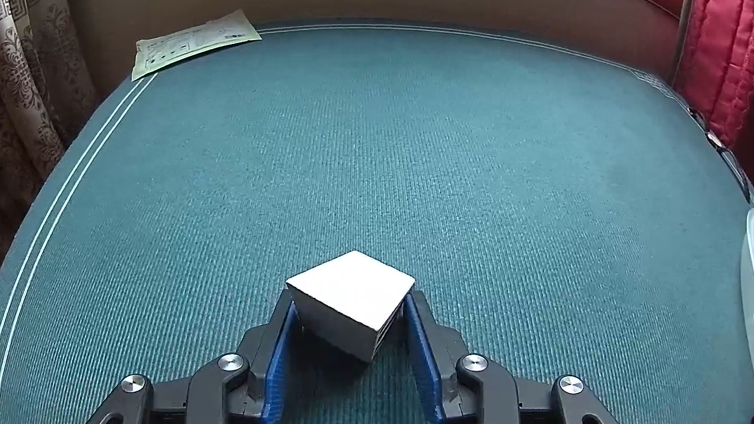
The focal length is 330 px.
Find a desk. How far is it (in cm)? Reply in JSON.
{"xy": [458, 148], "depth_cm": 19.5}
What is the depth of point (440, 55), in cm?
28.5
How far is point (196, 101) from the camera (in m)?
0.23
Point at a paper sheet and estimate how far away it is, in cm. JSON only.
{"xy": [195, 43], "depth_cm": 30.5}
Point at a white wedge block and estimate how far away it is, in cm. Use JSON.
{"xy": [350, 295], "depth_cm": 9.8}
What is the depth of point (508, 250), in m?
0.15
